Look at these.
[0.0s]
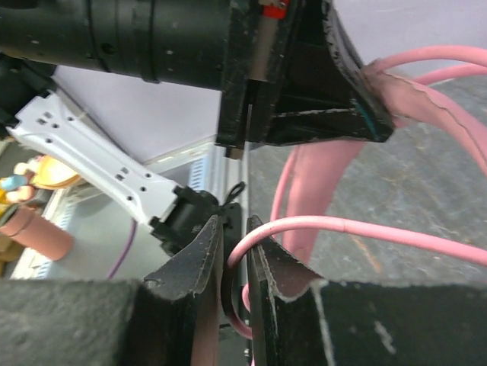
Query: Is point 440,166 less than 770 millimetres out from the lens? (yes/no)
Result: Yes.
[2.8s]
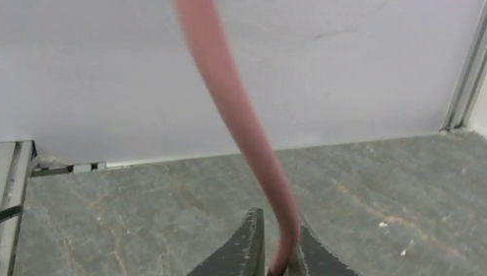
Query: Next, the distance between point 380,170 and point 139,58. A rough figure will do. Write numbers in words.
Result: Three hundred sixty-one millimetres.
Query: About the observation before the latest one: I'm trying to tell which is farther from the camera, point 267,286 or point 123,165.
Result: Point 123,165.
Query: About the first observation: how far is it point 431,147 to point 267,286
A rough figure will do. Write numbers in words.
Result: Four hundred seventy-seven millimetres.
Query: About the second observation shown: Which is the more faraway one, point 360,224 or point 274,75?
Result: Point 274,75.
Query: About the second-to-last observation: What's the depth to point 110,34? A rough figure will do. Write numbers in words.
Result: One hundred thirty-seven millimetres.
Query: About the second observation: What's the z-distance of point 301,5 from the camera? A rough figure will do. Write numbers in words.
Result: Six hundred eight millimetres.
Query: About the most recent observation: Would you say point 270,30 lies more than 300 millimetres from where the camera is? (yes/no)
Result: Yes.
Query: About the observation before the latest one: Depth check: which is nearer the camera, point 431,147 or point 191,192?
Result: Point 191,192.
